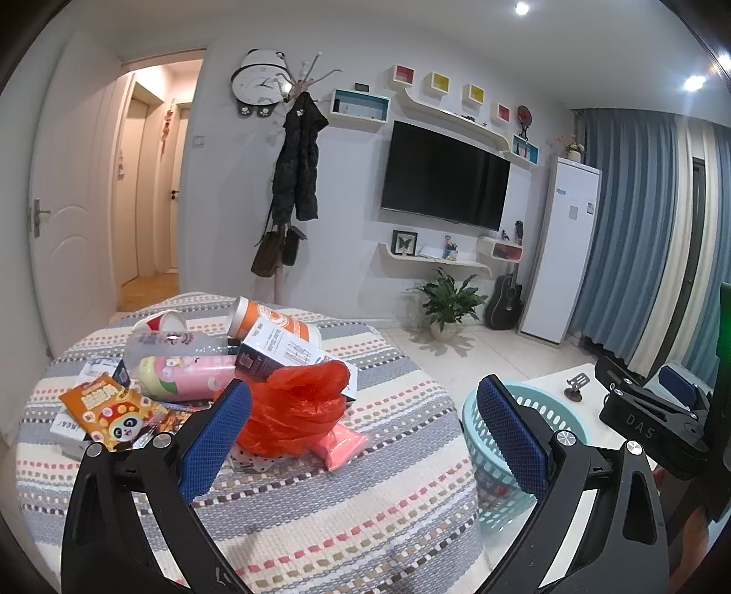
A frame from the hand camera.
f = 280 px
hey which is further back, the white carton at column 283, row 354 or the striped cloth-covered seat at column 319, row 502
the white carton
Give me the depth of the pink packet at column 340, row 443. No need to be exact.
24 cm
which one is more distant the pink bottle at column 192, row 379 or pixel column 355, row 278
pixel column 355, row 278
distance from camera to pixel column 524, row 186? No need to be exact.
218 cm
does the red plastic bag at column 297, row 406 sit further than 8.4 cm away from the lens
yes
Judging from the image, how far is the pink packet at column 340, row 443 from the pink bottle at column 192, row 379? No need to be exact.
16 cm
